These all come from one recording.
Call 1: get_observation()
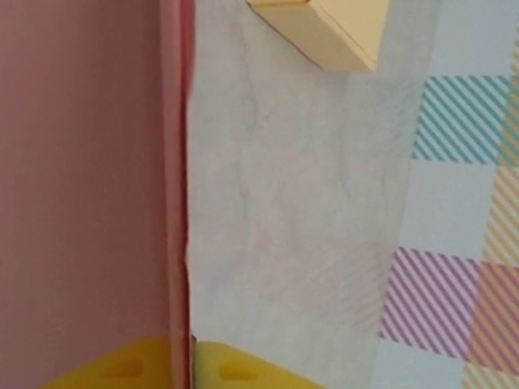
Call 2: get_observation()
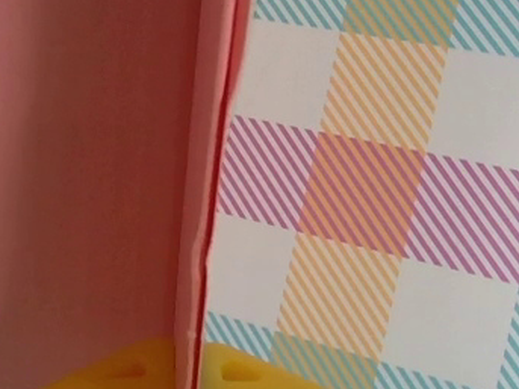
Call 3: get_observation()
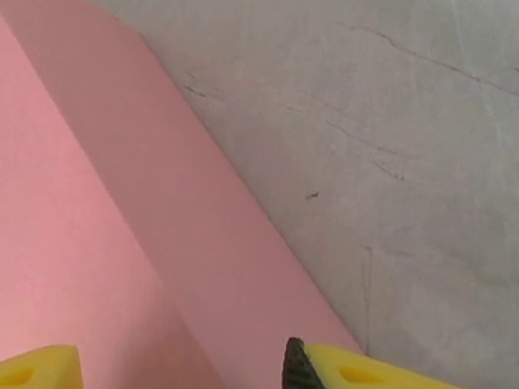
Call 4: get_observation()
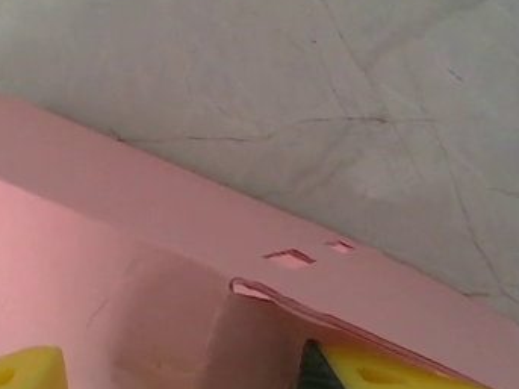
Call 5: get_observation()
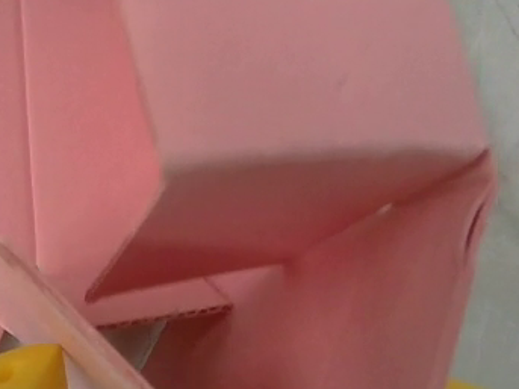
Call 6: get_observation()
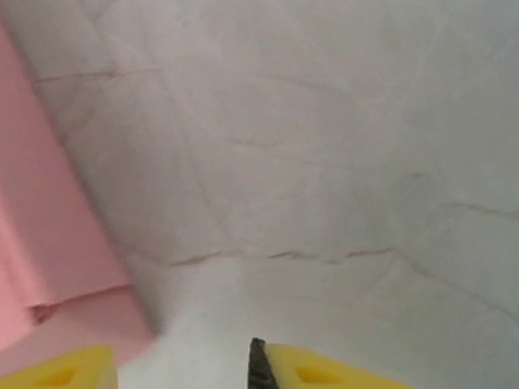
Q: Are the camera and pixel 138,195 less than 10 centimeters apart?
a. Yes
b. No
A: b.
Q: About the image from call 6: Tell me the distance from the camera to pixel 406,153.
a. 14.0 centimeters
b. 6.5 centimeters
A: a.
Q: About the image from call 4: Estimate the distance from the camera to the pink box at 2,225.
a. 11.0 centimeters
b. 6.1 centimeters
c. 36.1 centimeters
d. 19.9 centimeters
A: a.
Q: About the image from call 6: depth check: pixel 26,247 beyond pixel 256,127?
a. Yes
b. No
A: b.
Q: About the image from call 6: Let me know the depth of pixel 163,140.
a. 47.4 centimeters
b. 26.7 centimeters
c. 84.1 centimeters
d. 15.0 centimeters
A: d.
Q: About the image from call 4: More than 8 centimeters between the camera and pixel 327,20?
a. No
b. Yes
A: b.
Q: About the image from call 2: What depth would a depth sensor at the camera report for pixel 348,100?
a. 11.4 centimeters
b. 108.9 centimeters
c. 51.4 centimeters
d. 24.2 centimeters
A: c.
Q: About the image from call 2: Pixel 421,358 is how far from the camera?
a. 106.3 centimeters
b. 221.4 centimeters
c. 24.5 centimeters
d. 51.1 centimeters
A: d.
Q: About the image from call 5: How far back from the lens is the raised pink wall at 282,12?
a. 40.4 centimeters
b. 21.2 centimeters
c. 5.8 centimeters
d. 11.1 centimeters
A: c.
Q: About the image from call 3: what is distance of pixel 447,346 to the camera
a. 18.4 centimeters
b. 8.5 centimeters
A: a.
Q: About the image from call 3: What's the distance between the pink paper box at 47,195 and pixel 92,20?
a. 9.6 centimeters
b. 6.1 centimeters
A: a.
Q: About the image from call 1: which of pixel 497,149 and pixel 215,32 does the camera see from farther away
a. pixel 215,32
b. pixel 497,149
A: b.
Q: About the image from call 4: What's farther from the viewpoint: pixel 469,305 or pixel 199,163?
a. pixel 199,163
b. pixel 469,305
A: a.
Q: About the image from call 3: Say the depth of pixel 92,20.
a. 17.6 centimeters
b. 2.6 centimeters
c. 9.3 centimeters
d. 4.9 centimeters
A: a.
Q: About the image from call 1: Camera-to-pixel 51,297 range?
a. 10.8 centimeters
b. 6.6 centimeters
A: a.
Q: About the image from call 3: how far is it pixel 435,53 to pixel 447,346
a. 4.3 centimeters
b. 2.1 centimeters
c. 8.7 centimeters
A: c.
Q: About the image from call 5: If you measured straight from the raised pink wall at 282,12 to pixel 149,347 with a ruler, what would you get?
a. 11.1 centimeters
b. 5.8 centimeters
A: a.
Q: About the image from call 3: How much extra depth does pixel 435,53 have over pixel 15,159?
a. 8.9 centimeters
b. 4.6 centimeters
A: a.
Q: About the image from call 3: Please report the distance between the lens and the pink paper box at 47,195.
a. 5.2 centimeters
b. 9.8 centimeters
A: b.
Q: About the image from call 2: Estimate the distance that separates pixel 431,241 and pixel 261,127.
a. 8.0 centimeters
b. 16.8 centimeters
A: b.
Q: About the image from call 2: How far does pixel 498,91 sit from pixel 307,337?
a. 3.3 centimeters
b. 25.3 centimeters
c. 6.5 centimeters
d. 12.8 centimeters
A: b.
